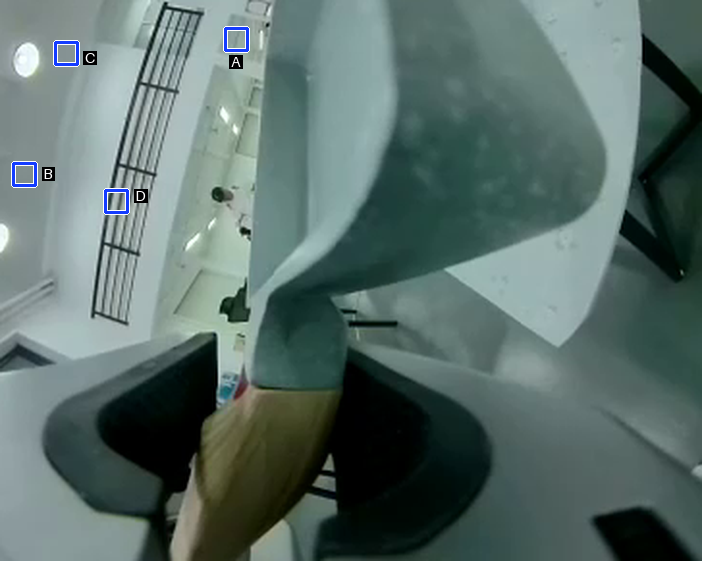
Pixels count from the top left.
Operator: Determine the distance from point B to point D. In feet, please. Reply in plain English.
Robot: A straight line from point B to point D would be 5.4 ft long.
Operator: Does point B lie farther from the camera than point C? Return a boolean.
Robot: True
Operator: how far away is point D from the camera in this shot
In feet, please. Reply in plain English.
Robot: Point D appears at a camera distance of 11.9 ft.
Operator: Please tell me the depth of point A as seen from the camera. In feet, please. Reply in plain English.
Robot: From the lens, point A is about 10.8 ft away.
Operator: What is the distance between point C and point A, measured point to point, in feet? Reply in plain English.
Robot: Point C and point A are 9.3 ft apart.
